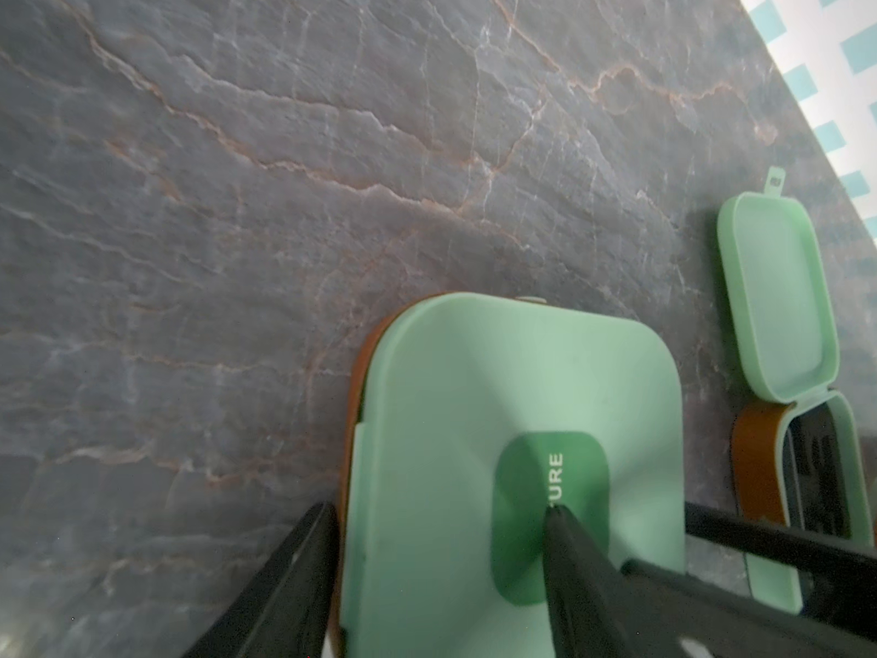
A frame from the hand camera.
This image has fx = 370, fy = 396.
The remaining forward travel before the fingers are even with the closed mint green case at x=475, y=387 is 1.3 cm.
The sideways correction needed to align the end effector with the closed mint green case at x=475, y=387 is 1.0 cm right.
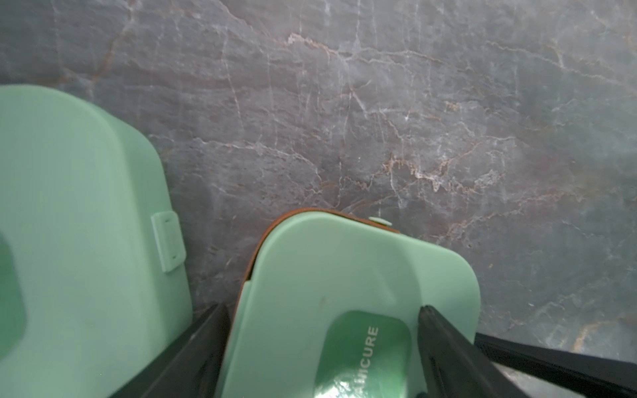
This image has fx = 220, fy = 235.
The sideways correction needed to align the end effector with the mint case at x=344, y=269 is 1.0 cm right.
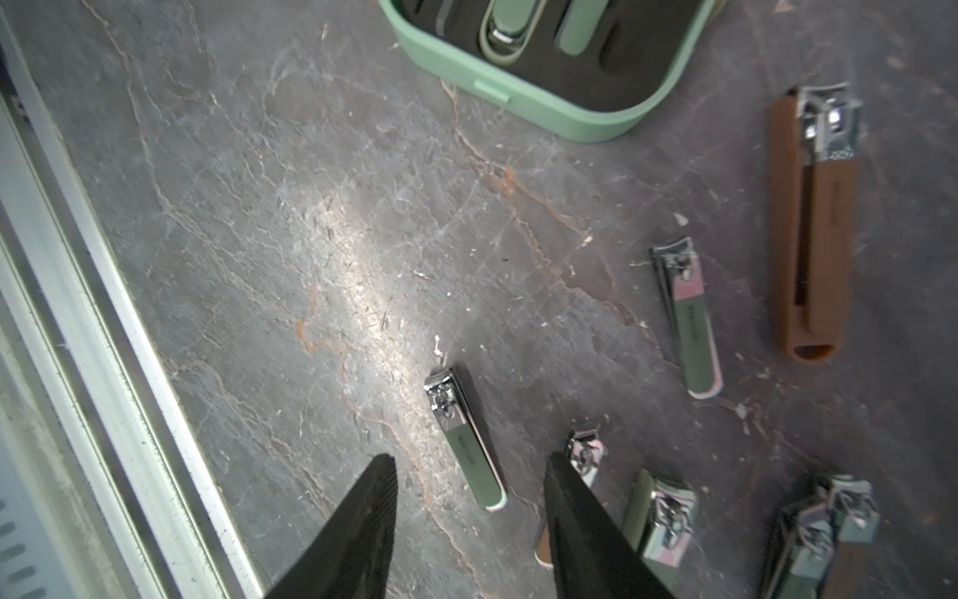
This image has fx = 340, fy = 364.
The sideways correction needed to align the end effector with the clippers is 0.3 cm left.
